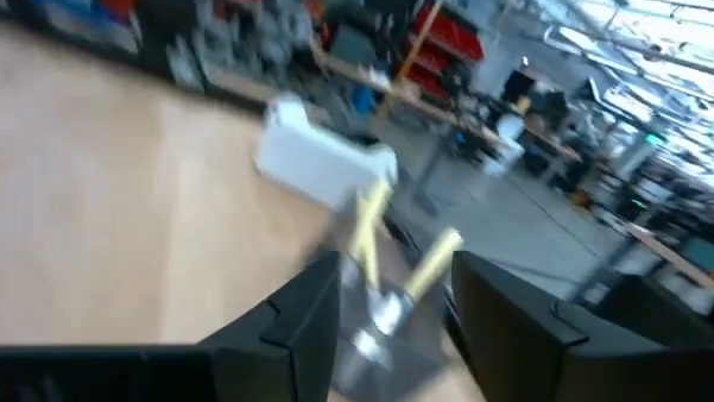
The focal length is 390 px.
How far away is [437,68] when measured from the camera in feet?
12.47

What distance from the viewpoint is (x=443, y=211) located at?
10.652ft

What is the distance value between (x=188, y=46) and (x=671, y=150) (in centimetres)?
512.1

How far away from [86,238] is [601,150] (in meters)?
5.30

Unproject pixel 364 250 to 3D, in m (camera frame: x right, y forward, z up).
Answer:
(0.007, 0.379, -0.048)

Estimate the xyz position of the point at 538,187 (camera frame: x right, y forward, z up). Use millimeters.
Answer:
(2250, 4741, 169)

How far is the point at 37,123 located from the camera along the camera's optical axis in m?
0.39

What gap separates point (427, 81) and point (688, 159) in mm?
2953

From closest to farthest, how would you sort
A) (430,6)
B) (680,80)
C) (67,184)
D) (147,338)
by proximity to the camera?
(147,338)
(67,184)
(430,6)
(680,80)

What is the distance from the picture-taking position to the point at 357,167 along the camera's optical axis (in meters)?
0.50

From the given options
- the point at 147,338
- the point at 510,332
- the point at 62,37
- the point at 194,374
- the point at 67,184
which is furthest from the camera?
the point at 62,37

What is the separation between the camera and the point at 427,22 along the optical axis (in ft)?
12.07

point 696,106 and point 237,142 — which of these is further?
point 696,106

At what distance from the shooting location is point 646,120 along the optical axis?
170.77 inches

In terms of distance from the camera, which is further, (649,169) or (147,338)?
(649,169)

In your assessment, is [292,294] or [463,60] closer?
[292,294]

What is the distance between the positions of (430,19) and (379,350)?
3900 mm

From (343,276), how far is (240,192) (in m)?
0.19

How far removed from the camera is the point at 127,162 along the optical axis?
40.4 centimetres

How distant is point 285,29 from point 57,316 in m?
2.15

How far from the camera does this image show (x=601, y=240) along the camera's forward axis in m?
4.26

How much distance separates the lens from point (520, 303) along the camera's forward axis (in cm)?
7.2

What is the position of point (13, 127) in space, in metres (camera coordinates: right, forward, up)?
(-0.325, 0.362, 0.069)
